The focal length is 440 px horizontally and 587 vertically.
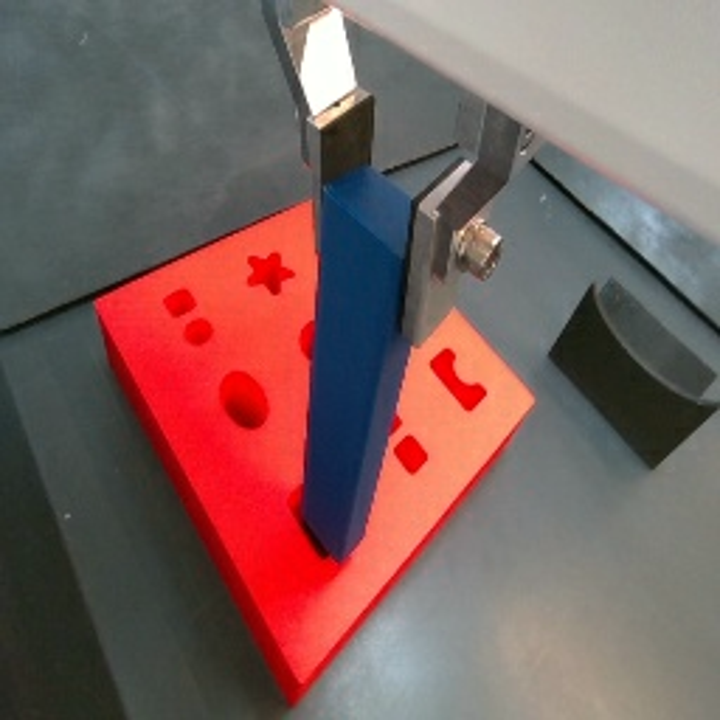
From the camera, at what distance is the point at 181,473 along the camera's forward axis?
25.8 cm

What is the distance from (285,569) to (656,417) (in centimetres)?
33.0

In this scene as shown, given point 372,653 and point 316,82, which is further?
point 372,653

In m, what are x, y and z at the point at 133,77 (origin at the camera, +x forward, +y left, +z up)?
(0.358, 0.179, 0.176)

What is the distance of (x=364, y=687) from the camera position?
25.9cm

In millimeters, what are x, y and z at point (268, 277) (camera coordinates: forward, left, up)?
(357, 67, 52)

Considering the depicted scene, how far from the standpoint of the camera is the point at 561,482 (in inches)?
14.30

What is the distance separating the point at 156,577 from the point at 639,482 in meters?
0.39

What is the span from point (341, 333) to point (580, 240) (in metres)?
0.51

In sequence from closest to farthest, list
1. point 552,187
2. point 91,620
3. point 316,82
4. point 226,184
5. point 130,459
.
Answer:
point 316,82
point 91,620
point 130,459
point 226,184
point 552,187

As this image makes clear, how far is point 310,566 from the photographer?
23.8 centimetres

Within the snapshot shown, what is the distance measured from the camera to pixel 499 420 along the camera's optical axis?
0.32 m

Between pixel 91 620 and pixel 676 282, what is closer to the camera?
pixel 91 620

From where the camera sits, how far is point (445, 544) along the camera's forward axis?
315 millimetres

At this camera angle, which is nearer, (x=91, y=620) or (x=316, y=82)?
(x=316, y=82)

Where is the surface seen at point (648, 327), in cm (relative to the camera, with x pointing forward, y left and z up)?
(44.7, -30.4, 2.7)

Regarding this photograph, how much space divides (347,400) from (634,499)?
0.32 meters

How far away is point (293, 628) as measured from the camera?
22.2 cm

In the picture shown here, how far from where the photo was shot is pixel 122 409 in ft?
1.03

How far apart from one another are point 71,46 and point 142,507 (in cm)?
26.6

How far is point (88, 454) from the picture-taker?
0.29 metres

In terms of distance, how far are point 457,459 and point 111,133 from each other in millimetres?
328

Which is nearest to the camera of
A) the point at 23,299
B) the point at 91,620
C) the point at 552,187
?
the point at 91,620
